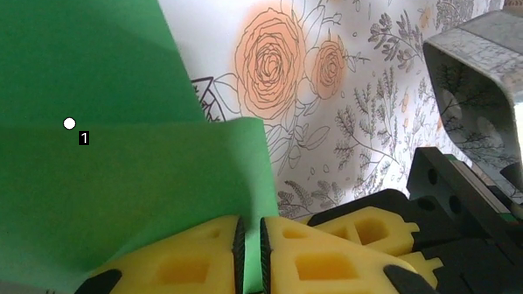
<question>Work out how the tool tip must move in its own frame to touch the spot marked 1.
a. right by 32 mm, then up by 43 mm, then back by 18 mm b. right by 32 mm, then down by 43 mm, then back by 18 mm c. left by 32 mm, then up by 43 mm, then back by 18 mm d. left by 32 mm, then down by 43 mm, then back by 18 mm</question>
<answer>c</answer>
